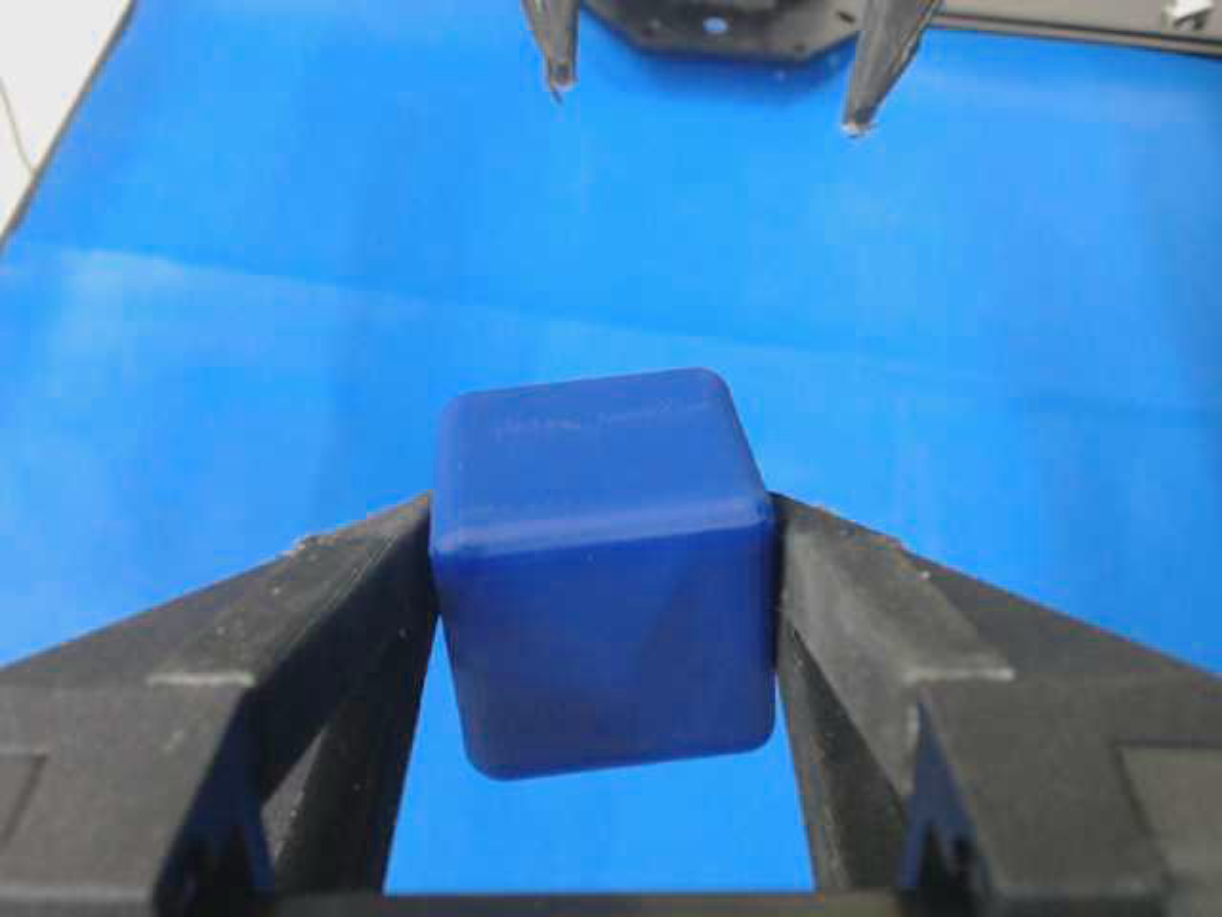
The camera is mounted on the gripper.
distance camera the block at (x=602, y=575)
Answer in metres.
0.133 metres.
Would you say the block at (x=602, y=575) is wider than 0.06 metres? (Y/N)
N.
